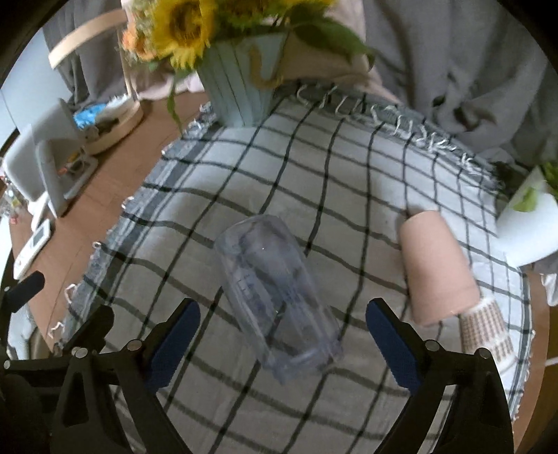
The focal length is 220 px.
[INFO] checked cloth in view: Yes
[INFO] sensor-to-surface at x=195, y=136 distance: 309 millimeters
[INFO] depth reading for the surface at x=174, y=222: 229 millimeters
[INFO] tan paper cup position in the image: x=438, y=269
